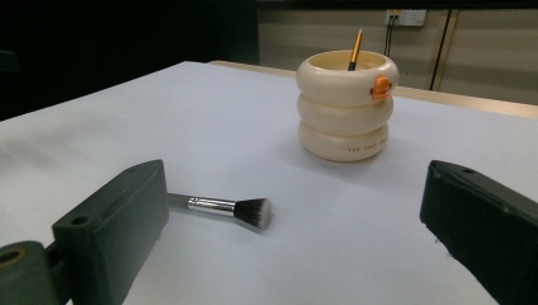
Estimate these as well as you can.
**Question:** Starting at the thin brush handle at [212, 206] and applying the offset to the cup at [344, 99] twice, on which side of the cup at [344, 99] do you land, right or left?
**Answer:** Right.

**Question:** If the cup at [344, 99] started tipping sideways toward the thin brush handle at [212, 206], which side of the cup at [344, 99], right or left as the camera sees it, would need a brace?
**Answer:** Left.

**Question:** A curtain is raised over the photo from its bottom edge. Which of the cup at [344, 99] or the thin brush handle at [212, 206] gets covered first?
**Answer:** The thin brush handle.

